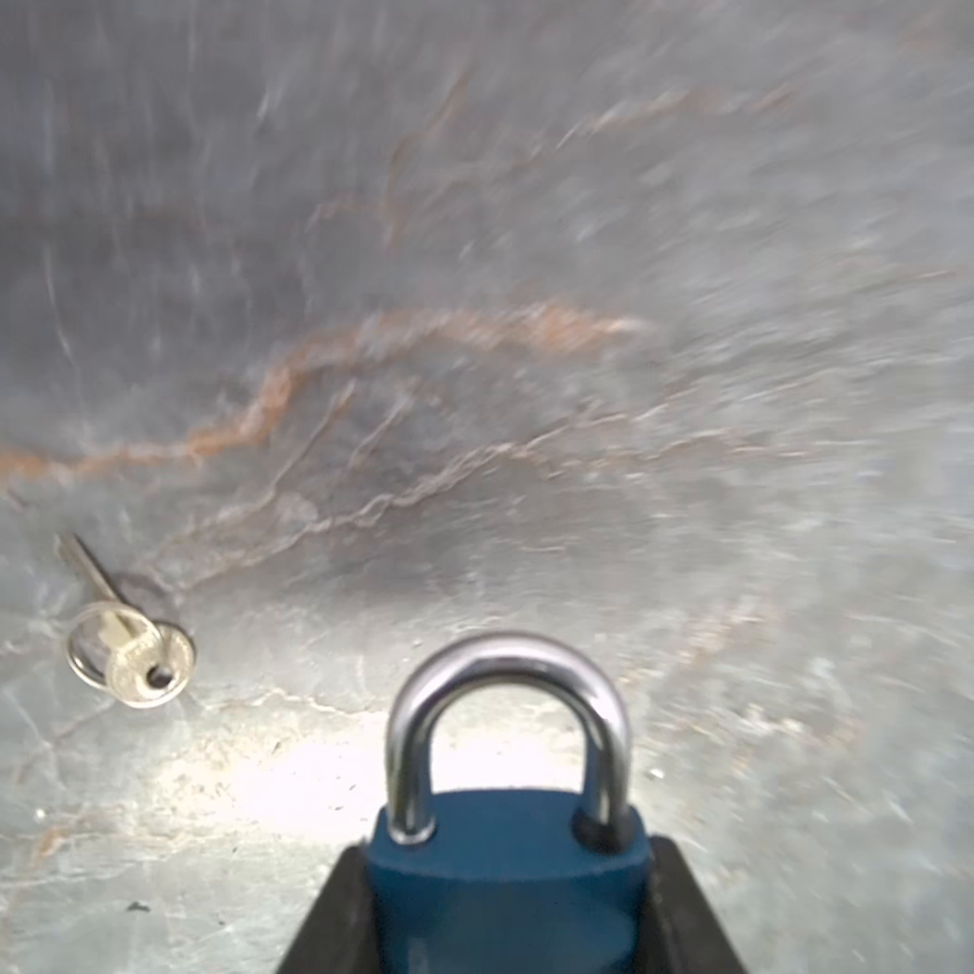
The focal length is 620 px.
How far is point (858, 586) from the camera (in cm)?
19.1
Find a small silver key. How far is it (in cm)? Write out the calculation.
Location: (146, 673)
Edges: (72, 668), (130, 603)
Size in the image = √((130 - 72)² + (668 - 603)²) = 87 px
Physical size ≈ 2.1 cm
Distance from the camera = focal length · physical size / size in the image = 620 · 2.1 / 87 = 15.0 cm
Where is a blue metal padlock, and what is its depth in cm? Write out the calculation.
Location: (510, 877)
Edges: (370, 844), (649, 844)
Size in the image = 649 - 370 = 279 px
Physical size ≈ 3.7 cm
Distance from the camera = focal length · physical size / size in the image = 620 · 3.7 / 279 = 8.2 cm
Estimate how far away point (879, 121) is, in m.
0.176
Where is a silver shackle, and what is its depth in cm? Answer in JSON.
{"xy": [497, 658], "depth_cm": 7.5}
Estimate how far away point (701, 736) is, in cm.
18.6
